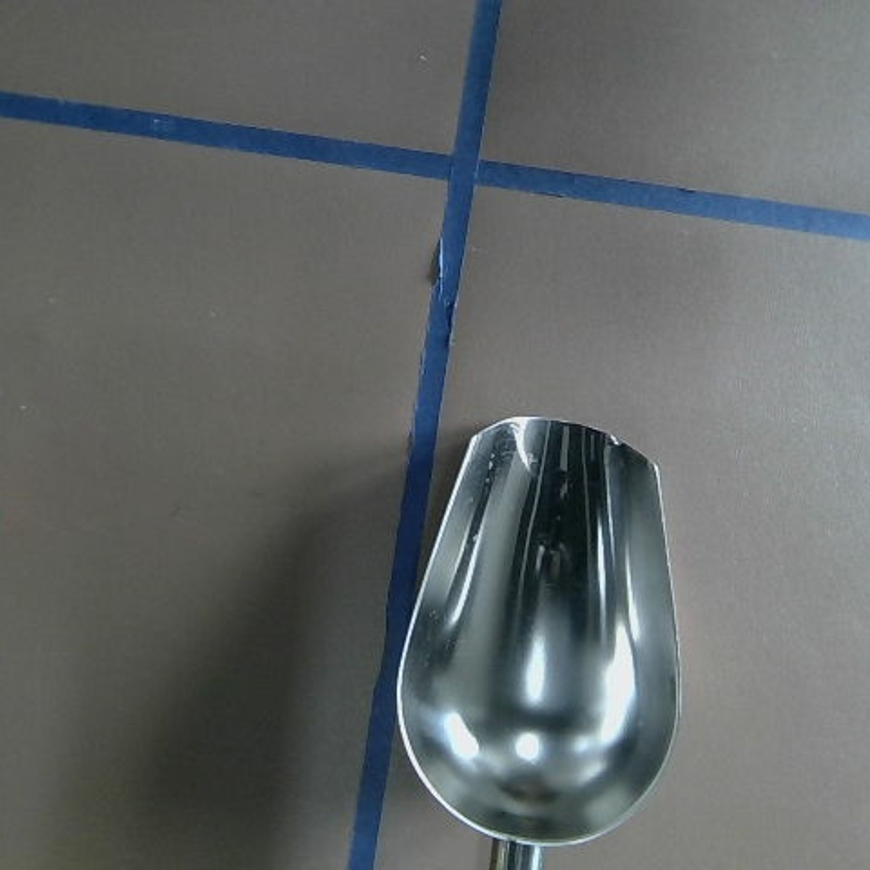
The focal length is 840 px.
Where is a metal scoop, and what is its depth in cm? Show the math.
Location: (542, 696)
Opposite edges: (406, 643), (676, 643)
Apparent span = 676 - 406 = 270 px
Actual span ~ 9.7 cm
Depth = focal length * actual span / apparent span = 840 * 9.7 / 270 = 30.2 cm
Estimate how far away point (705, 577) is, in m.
0.332
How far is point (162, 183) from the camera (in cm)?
33.2
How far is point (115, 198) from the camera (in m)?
0.332
